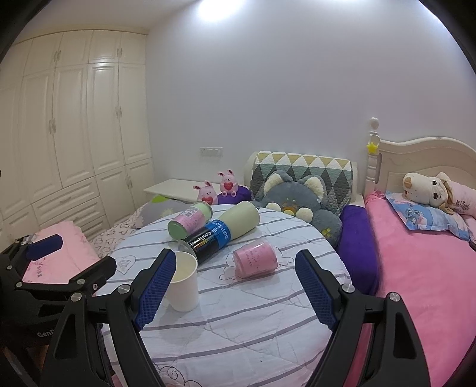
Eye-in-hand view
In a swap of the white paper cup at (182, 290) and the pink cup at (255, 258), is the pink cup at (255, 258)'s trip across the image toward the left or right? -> left
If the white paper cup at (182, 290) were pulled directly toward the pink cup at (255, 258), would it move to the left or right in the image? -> right
